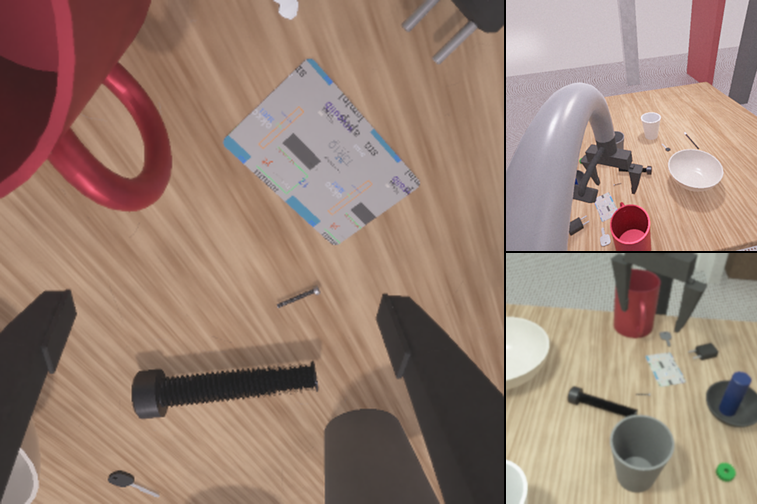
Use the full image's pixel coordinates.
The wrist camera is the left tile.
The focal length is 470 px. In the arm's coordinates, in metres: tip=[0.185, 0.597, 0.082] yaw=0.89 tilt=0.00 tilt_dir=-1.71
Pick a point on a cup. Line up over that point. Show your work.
Cup: pixel (373, 461)
Where the gripper would land: (229, 165)
Gap right in the image: about 0.098 m
Gap up in the image: about -0.189 m
Image right, in the arm's axes = (cos(yaw), sin(yaw)) = (cos(0.89), sin(0.89)) = (0.629, 0.777)
Image up, in the arm's axes = (-sin(yaw), cos(yaw)) = (-0.777, 0.629)
Move = gap right * image right + gap up * image up = 0.098 * (0.629, 0.777) + (-0.189) * (-0.777, 0.629) = (0.208, -0.043) m
Target = tip + move = (0.185, 0.597) + (0.208, -0.043) = (0.393, 0.554) m
Distance to move = sqrt(0.208^2 + (-0.043)^2) = 0.212 m
Already lined up (within 0.02 m)? 0.212 >= 0.02, so no
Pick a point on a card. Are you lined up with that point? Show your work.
Card: pixel (321, 155)
Where the gripper would land: (229, 165)
Gap right in the image: about 0.043 m
Gap up in the image: about 0.007 m
Image right, in the arm's axes = (cos(yaw), sin(yaw)) = (cos(0.89), sin(0.89)) = (0.629, 0.777)
Image up, in the arm's axes = (-sin(yaw), cos(yaw)) = (-0.777, 0.629)
Move = gap right * image right + gap up * image up = 0.043 * (0.629, 0.777) + 0.007 * (-0.777, 0.629) = (0.022, 0.038) m
Target = tip + move = (0.185, 0.597) + (0.022, 0.038) = (0.207, 0.635) m
Distance to move = sqrt(0.022^2 + 0.038^2) = 0.044 m
Lined up (within 0.02 m)? 0.044 >= 0.02, so no
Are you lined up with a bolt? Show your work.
Bolt: pixel (301, 295)
Where the gripper would land: (229, 165)
Gap right in the image: about 0.043 m
Gap up in the image: about -0.081 m
Image right, in the arm's axes = (cos(yaw), sin(yaw)) = (cos(0.89), sin(0.89)) = (0.629, 0.777)
Image up, in the arm's axes = (-sin(yaw), cos(yaw)) = (-0.777, 0.629)
Move = gap right * image right + gap up * image up = 0.043 * (0.629, 0.777) + (-0.081) * (-0.777, 0.629) = (0.090, -0.018) m
Target = tip + move = (0.185, 0.597) + (0.090, -0.018) = (0.275, 0.579) m
Distance to move = sqrt(0.090^2 + (-0.018)^2) = 0.092 m
Lined up (within 0.02 m)? 0.092 >= 0.02, so no
